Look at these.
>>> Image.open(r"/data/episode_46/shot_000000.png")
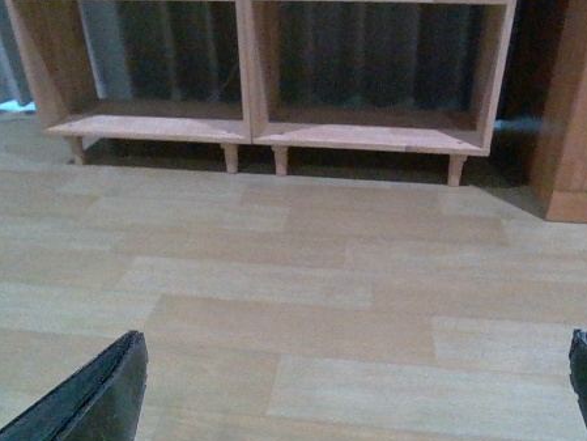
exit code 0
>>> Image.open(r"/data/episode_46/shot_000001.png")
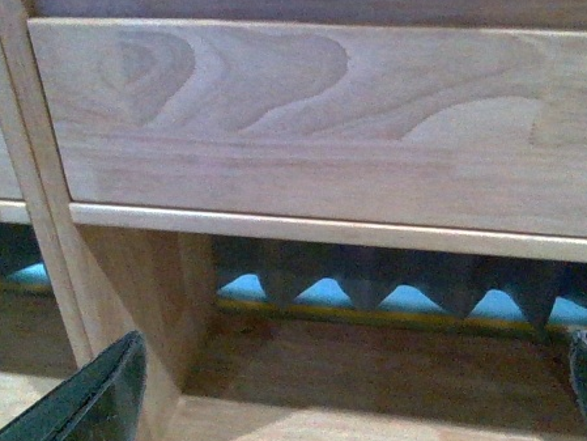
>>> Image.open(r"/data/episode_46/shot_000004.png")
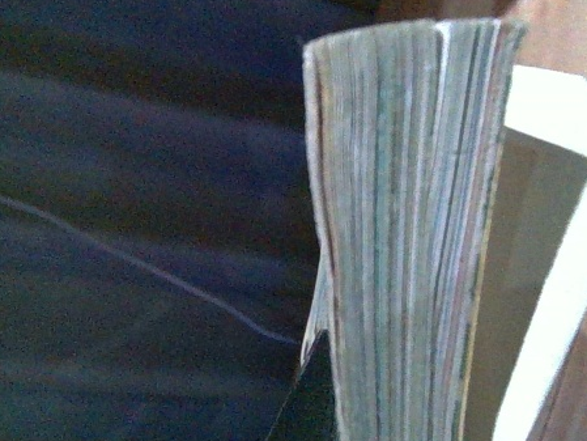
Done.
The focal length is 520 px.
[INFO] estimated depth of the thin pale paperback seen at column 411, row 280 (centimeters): 6.0
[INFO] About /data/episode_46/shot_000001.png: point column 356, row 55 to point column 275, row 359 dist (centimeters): 52.2
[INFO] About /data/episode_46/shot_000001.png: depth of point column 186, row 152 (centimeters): 36.8
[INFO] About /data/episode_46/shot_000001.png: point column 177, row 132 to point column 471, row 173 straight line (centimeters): 20.0
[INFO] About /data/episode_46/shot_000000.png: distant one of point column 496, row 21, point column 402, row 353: point column 496, row 21
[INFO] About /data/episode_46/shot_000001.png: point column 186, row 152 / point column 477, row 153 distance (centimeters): 19.7
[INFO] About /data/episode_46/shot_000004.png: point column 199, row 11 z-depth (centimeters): 53.5
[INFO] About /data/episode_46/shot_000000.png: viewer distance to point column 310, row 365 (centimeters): 79.6
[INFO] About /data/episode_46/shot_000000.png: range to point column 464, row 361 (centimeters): 79.5
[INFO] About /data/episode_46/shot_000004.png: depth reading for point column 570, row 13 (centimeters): 27.2
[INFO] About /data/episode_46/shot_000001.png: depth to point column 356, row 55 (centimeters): 31.5
